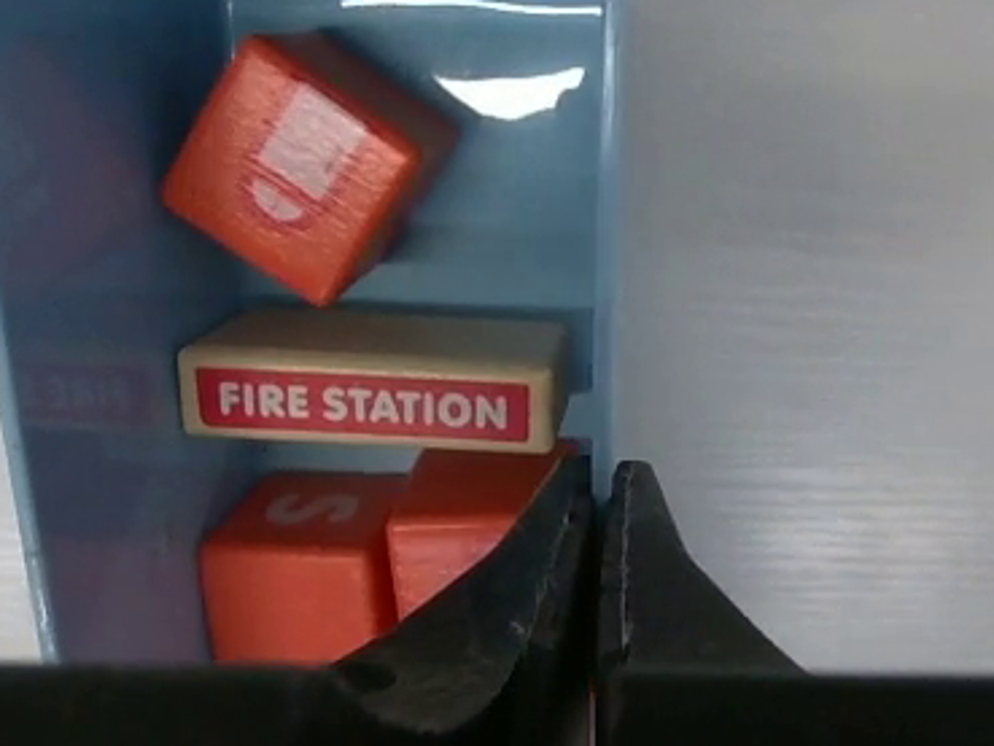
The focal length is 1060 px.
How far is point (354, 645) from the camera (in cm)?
17.6
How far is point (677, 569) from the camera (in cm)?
10.1
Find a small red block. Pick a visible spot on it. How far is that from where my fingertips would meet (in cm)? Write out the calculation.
Where the fingertips would meet: at (604, 486), depth ≈ 14.9 cm
Small red block: at (308, 154), depth ≈ 15.6 cm
Forward = object depth − fingertip depth = 15.6 − 14.9 = 0.7 cm
Right of the fingertips ≈ -4.4 cm
Down from the fingertips ≈ -4.8 cm
Straight-line distance = √(forward² + right² + down²) = √(0.7² + (-4.4)² + (-4.8)²) = 6.5 cm
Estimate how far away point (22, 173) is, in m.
0.131
